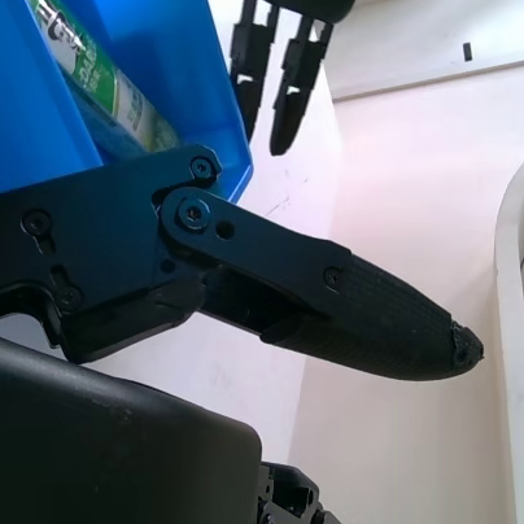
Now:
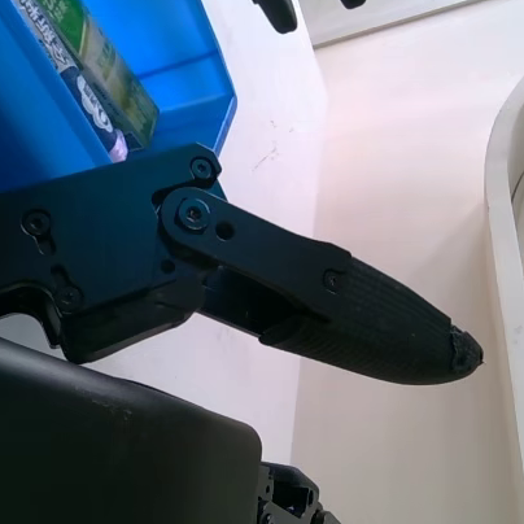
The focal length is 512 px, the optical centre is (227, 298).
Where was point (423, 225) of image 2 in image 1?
[431, 282]
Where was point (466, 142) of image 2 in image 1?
[479, 203]
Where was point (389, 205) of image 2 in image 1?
[399, 260]
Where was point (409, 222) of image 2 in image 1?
[417, 278]
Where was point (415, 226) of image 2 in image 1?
[423, 283]
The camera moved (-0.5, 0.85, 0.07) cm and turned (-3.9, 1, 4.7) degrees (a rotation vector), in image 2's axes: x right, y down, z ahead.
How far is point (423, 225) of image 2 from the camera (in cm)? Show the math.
Match in image 1: (431, 282)
Lens distortion: small
Without the rotation = (431, 282) rotated by (3.9, -1, -4.7) degrees = (418, 231)
Disparity in y = 231 − 225 = 6 px, too small to triangulate
Depth ≈ 67.7 cm
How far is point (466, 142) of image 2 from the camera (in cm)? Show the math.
Match in image 1: (479, 203)
Lens distortion: small
Without the rotation = (479, 203) rotated by (3.9, -1, -4.7) degrees = (462, 147)
Disparity in y = 147 − 142 = 5 px, too small to triangulate
Depth ≈ 70.6 cm
